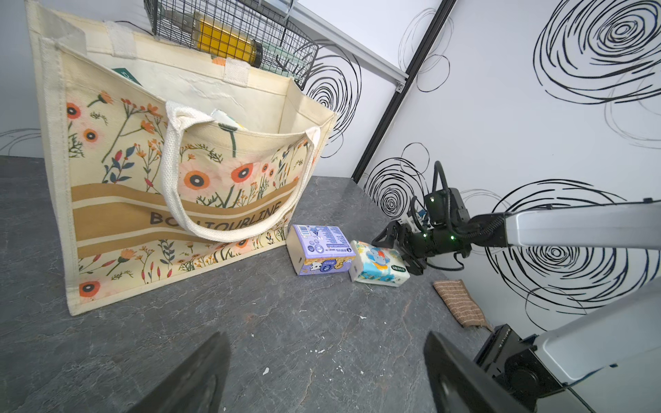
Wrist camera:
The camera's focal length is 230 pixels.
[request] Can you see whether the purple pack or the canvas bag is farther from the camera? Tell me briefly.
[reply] The purple pack sits farther back.
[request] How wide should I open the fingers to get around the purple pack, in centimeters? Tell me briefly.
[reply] 14.4 cm, roughly.
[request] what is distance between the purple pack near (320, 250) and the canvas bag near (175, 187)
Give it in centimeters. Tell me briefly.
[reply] Roughly 32.0 cm.
